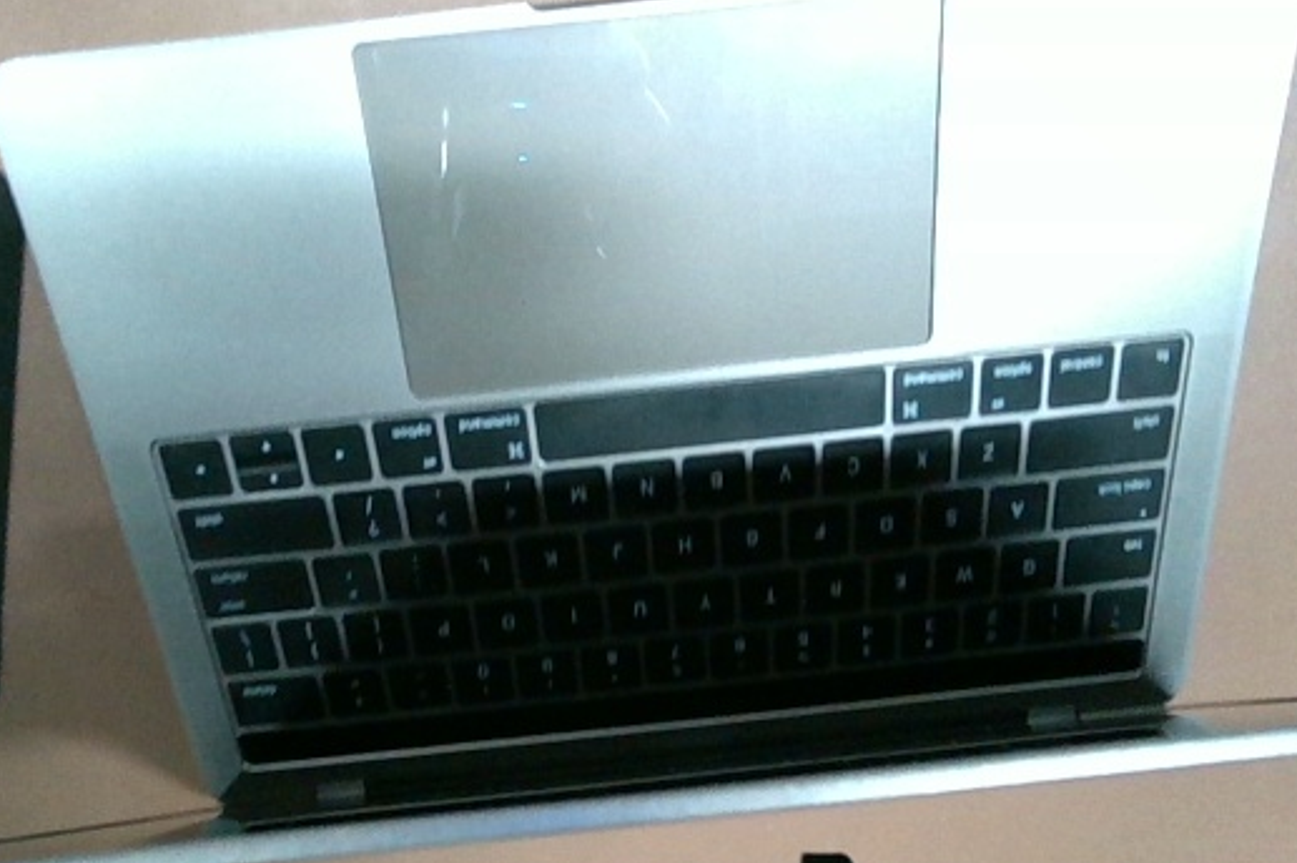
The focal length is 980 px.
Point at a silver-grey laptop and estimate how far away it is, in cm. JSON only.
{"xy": [686, 387], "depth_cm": 25.2}
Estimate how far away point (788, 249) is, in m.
0.240
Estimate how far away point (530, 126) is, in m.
0.226
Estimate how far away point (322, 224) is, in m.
0.233
